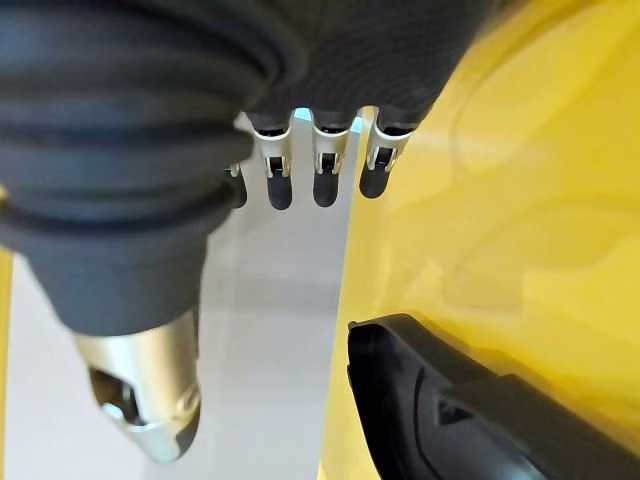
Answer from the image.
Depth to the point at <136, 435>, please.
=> about 7.7 cm
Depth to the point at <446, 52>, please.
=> about 7.1 cm
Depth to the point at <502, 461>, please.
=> about 17.3 cm
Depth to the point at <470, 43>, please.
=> about 7.3 cm
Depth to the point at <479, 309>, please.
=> about 23.2 cm
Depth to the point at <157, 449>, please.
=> about 8.6 cm
